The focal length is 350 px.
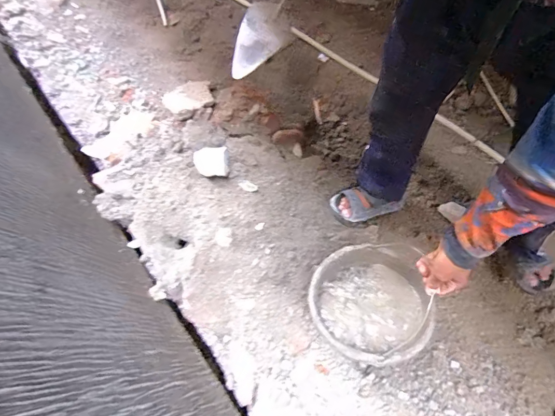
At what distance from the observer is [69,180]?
105.9 cm

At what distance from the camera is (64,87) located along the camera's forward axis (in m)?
1.542

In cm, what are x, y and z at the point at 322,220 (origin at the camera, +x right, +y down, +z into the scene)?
(12.9, 3.1, 96.0)

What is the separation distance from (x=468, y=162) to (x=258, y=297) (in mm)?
844

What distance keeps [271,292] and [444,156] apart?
78.5cm

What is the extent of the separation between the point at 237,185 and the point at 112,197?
0.355 m

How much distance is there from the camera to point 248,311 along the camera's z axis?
89.7cm

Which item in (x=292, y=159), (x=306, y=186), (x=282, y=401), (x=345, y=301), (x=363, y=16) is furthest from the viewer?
(x=363, y=16)

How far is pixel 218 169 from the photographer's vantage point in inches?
37.48

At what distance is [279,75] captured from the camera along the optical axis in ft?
4.488

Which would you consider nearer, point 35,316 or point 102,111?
point 35,316

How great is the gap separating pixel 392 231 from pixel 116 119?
1163mm

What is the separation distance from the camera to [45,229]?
67.7 centimetres

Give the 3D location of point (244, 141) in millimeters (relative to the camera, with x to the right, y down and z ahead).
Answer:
(-101, -215, 1092)

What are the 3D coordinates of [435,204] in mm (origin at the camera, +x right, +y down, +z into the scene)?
(542, -15, 1145)

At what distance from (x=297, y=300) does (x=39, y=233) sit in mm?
542

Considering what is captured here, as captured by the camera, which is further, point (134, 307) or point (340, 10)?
point (340, 10)

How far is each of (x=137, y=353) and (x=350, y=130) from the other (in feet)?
3.288

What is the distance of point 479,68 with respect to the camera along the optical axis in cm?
118.4

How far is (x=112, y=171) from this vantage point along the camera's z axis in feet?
3.559

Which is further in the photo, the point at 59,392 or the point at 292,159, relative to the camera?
the point at 292,159

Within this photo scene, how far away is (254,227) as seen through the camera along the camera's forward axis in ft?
2.849

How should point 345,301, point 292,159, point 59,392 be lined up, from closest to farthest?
point 59,392, point 345,301, point 292,159
